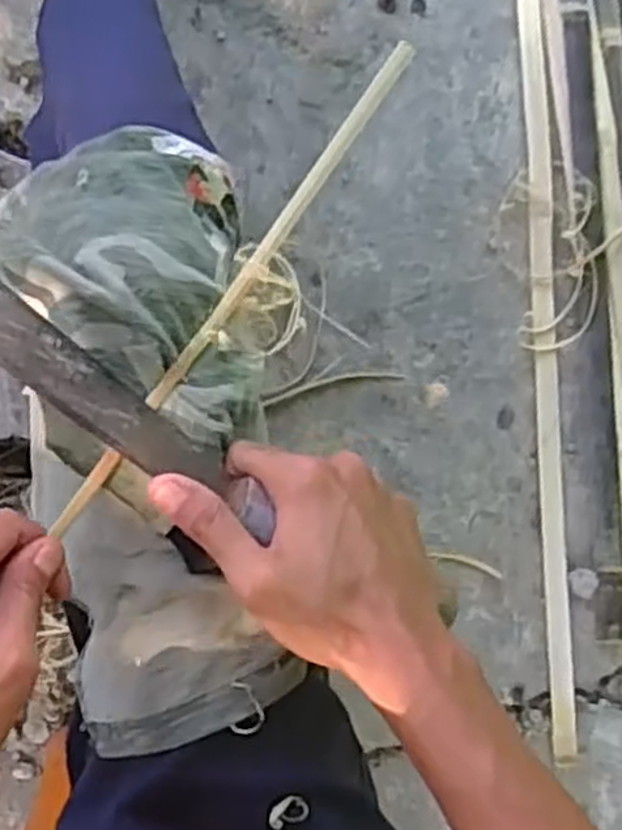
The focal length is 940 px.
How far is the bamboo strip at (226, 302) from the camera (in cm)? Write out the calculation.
Edges: (412, 48), (57, 541)
True span ≈ 30.9 cm
Apparent span = sqrt((412 - 57)^2 + (541 - 48)^2) = 608 px
Distance from the camera = focal length * true span / apparent span = 940 * 30.9 / 608 = 47.8 cm
